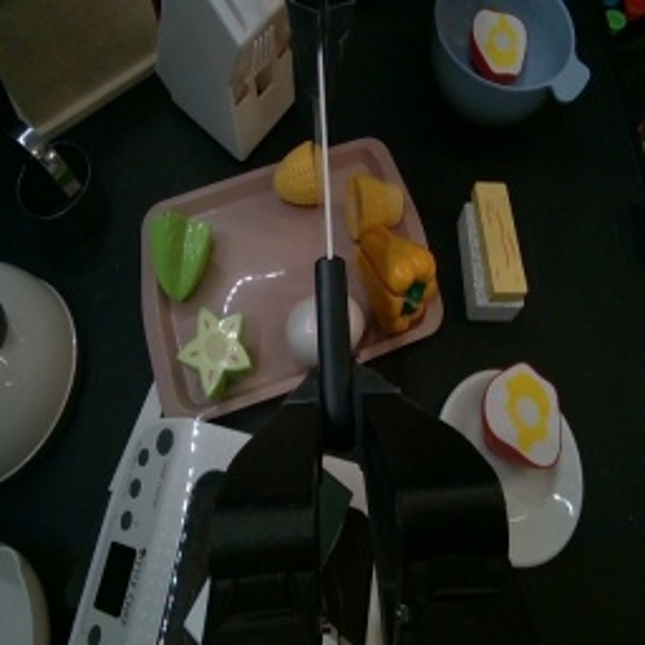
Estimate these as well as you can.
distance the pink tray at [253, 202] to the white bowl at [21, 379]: 169 millimetres
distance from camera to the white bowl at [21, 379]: 227 millimetres
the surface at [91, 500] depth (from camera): 239 millimetres
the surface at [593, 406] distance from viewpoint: 264 millimetres
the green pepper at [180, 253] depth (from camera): 265 millimetres
